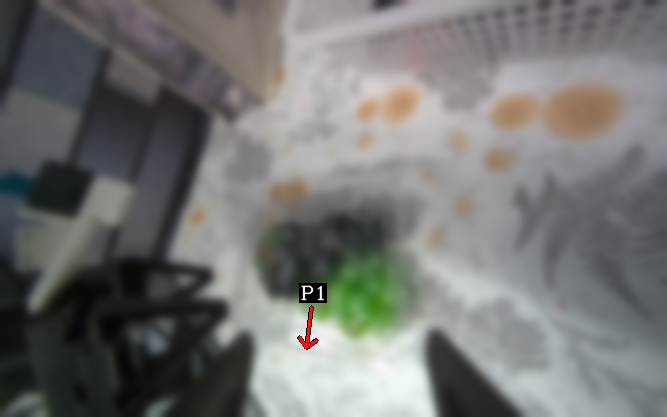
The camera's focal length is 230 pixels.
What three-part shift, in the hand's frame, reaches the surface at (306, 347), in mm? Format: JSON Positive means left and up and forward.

{"left_mm": 34, "up_mm": -155, "forward_mm": 106}

